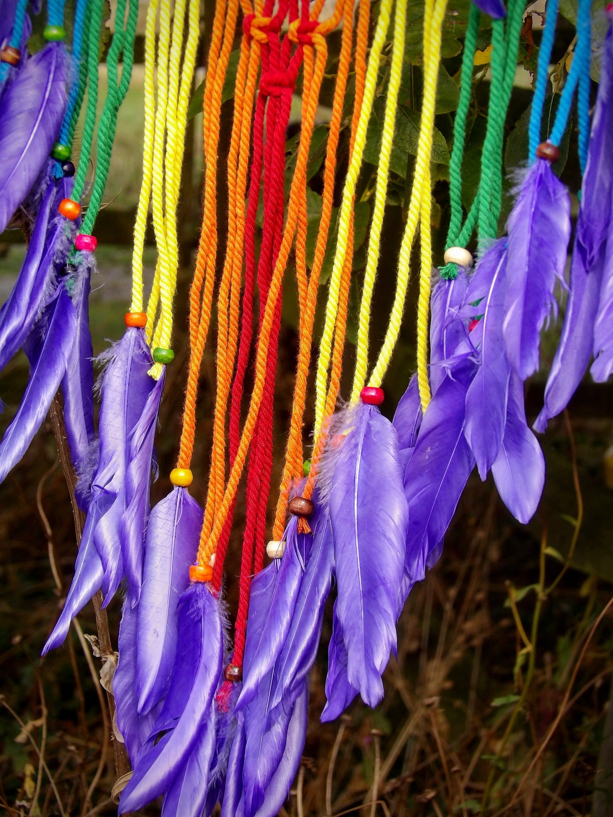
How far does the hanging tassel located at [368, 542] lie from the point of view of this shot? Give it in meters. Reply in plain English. The distance between the lens and the hanging tassel located at [368, 542] is 0.37 meters.
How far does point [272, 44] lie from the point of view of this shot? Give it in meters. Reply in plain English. The distance between the lens and point [272, 44] is 0.38 meters.
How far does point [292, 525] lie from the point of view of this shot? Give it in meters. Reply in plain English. The distance between the lens and point [292, 525] is 0.39 meters.
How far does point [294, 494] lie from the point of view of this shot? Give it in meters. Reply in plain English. The distance between the lens and point [294, 494] is 0.40 meters.
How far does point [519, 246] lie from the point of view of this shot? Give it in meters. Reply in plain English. The distance between the lens and point [519, 246] is 0.36 meters.
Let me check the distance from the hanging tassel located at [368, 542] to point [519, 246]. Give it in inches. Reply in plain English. distance from the hanging tassel located at [368, 542] to point [519, 246] is roughly 5 inches
